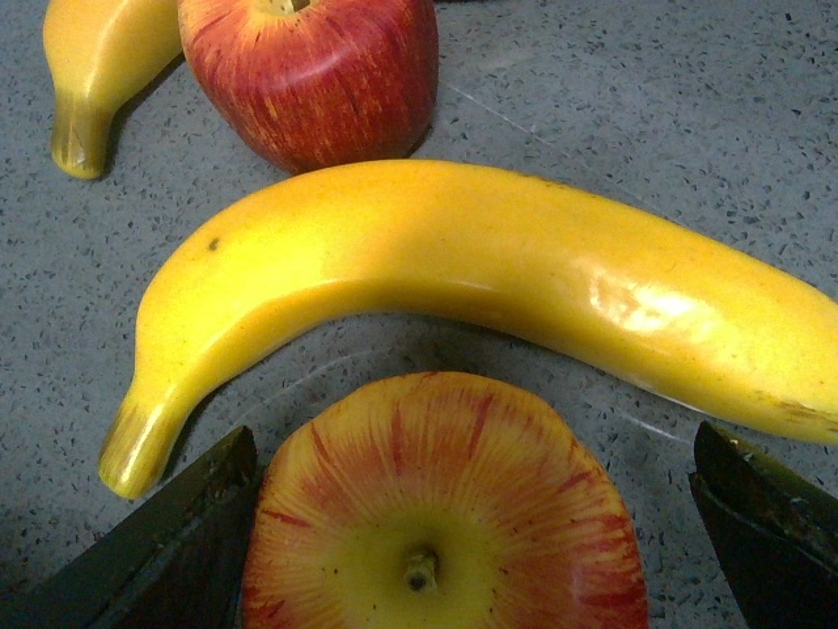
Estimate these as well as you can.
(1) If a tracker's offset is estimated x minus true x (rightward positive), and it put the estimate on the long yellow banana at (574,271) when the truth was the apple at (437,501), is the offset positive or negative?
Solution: positive
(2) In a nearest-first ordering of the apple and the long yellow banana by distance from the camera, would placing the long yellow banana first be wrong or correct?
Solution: wrong
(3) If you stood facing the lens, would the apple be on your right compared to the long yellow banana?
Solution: yes
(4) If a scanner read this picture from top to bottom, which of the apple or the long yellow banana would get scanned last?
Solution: the apple
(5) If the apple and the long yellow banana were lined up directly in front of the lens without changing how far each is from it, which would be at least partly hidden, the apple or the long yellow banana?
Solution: the long yellow banana
